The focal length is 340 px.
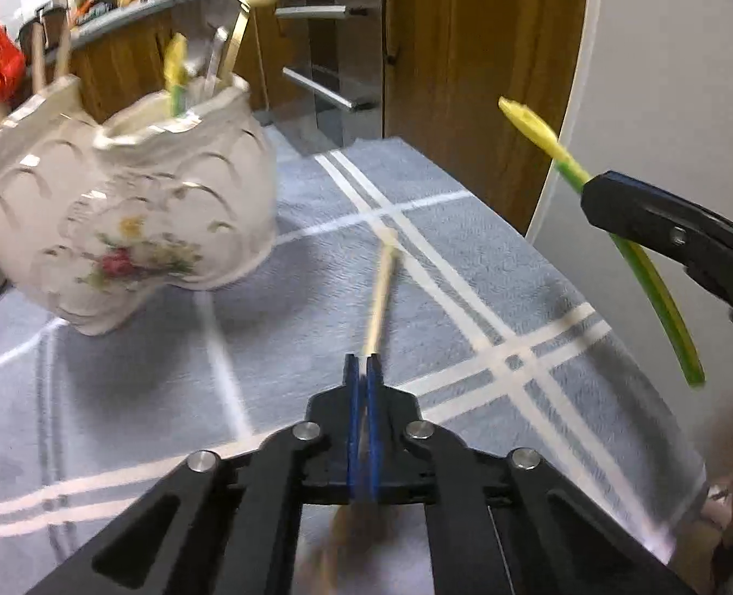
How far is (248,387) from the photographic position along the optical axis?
141mm

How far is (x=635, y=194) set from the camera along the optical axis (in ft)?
0.257

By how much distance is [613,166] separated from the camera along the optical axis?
0.170 meters

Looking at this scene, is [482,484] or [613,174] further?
[613,174]

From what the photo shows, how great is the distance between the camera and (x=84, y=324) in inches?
5.73

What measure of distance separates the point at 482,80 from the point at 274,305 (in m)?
0.383

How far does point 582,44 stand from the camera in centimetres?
13.7

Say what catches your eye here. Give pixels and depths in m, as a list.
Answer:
- wooden chopstick (380,292): 0.173 m
- white floral two-cup ceramic holder (131,222): 0.122 m
- grey striped cloth (472,266): 0.182 m

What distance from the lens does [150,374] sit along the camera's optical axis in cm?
14.2

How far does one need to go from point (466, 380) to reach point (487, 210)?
127 mm

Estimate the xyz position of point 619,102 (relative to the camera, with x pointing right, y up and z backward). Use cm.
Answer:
(16.4, 12.3, -14.0)

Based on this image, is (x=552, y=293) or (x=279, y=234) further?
(x=279, y=234)

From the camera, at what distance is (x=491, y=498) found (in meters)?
0.063

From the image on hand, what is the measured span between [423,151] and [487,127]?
0.551 ft

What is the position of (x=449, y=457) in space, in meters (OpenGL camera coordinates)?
(0.019, -0.037, -0.069)

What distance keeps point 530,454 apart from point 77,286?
0.638 ft

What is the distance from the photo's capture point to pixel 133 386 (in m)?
0.137

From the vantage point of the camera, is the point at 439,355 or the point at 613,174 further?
the point at 439,355
